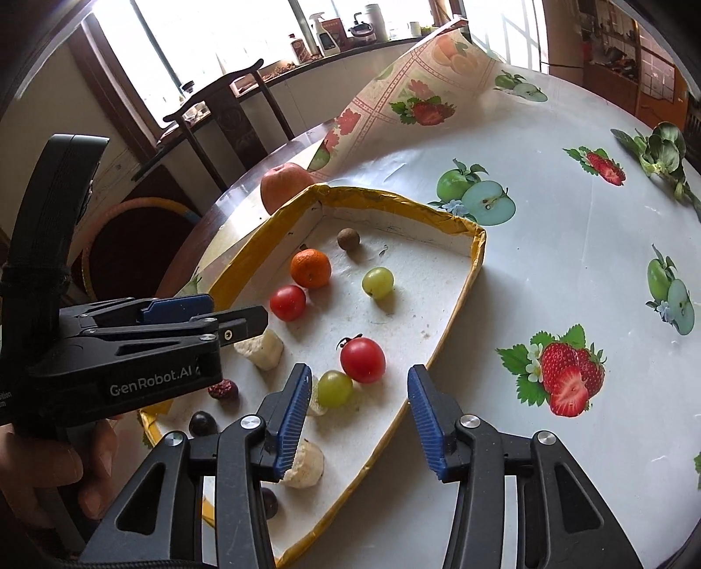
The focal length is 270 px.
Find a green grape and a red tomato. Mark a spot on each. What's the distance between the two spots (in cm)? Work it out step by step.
Green grape: pixel (334, 390), depth: about 17.3 cm
Red tomato: pixel (288, 303), depth: about 22.0 cm
Gap in the image plane: about 7.2 cm
Depth gap = 22.0 - 17.3 = 4.7 cm
Total distance = sqrt(gap in the image plane^2 + depth gap^2) = sqrt(7.2^2 + 4.7^2) = 8.6 cm
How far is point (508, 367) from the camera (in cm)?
16.8
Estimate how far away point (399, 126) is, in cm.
32.3
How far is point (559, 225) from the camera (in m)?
0.201
